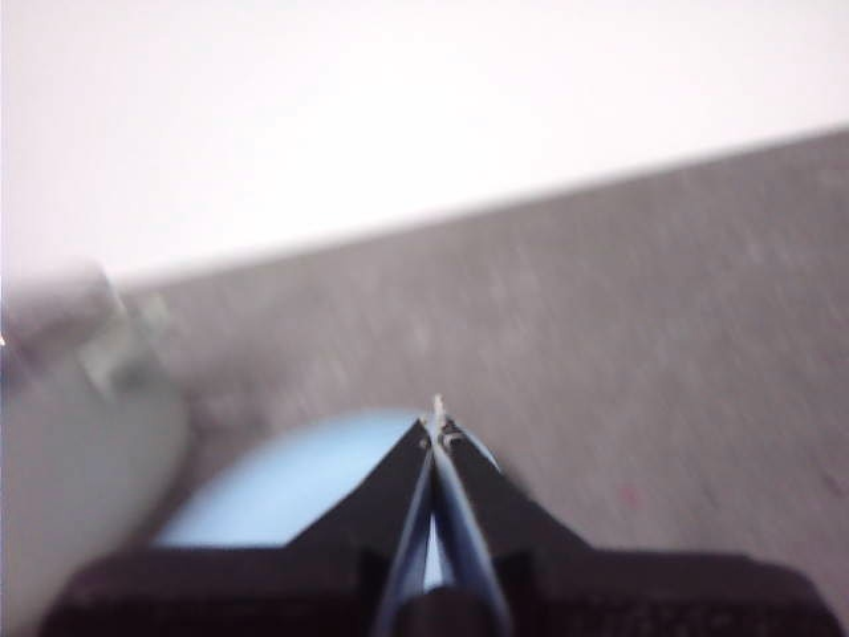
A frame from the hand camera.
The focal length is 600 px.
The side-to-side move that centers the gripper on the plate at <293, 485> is nine centimetres left.
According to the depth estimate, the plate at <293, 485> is thirty-seven centimetres from the camera.
